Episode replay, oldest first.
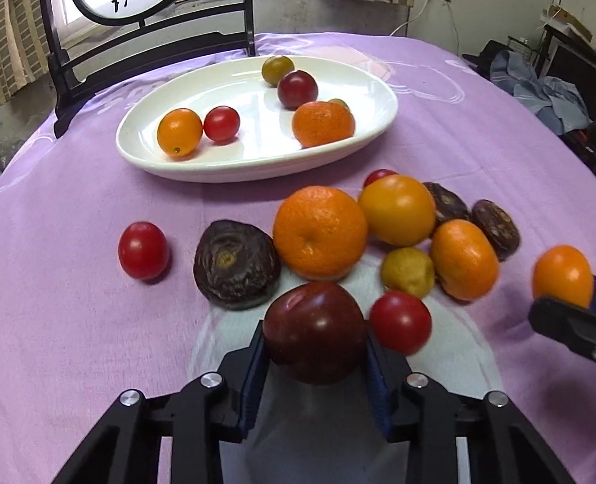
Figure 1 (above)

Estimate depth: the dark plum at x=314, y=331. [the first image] 0.09 meters
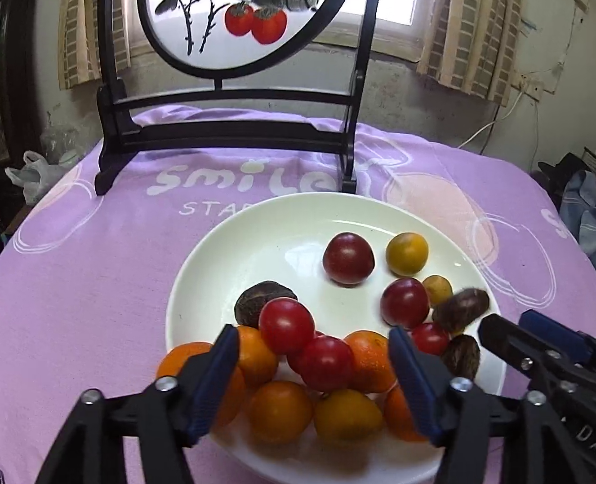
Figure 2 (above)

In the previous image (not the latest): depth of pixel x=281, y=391 0.11 meters
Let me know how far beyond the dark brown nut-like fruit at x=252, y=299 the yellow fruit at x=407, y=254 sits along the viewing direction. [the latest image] 0.04 meters
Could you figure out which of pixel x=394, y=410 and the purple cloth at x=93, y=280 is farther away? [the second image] the purple cloth at x=93, y=280
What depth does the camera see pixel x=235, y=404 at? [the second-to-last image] 0.07 meters
